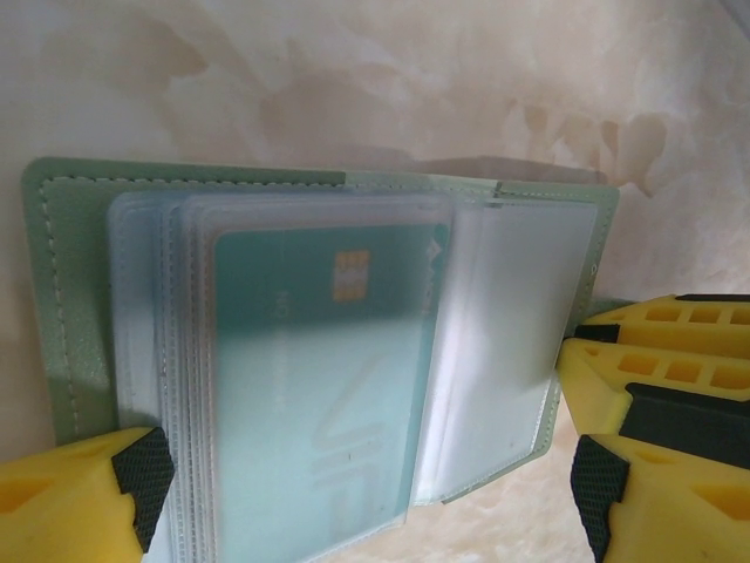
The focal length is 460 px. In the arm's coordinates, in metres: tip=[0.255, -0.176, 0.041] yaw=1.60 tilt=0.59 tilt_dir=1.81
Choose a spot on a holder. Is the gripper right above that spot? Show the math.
Holder: pixel (65, 294)
Where the gripper would land: (322, 403)
Gap right in the picture ≈ -0.046 m
Gap up in the picture ≈ 0.034 m
Picture right, in the arm's axes = (cos(yaw), sin(yaw)) = (cos(1.60), sin(1.60)) = (-0.029, 1.000)
Picture up, in the arm's axes = (-sin(yaw), cos(yaw)) = (-1.000, -0.029)
Move = gap right × picture right + gap up × picture up = -0.046 × (-0.029, 1.000) + 0.034 × (-1.000, -0.029) = (-0.033, -0.047) m
Target = tip + move = (0.255, -0.176) + (-0.033, -0.047) = (0.222, -0.223) m
Length of the move = √((-0.033)² + (-0.047)²) = 0.057 m
Lined up (within 0.02 m)? 0.057 ≥ 0.02, so no
